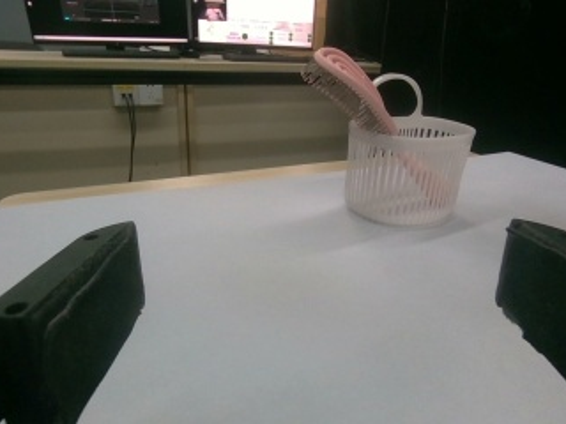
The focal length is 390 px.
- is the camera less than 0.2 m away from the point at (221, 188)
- No
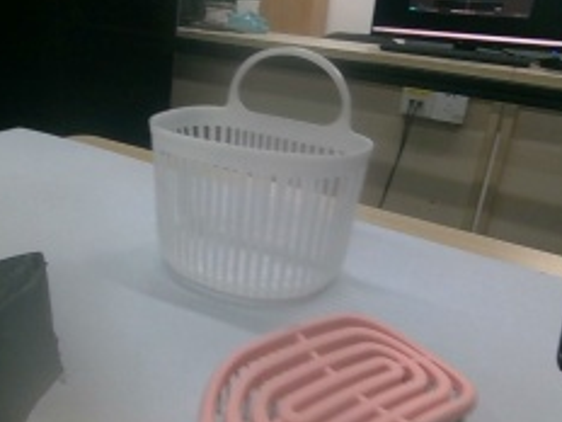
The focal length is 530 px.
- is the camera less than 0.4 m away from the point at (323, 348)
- Yes
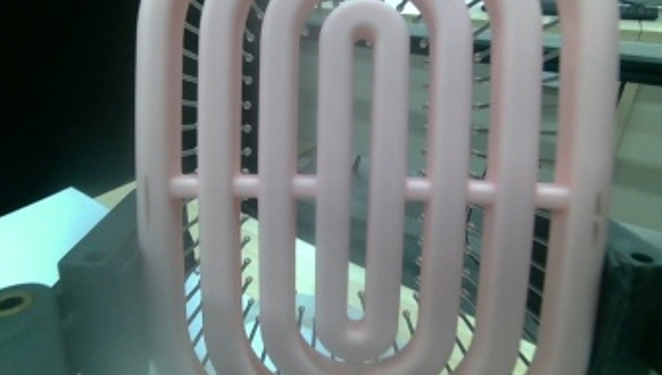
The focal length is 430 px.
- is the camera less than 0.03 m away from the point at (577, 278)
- No
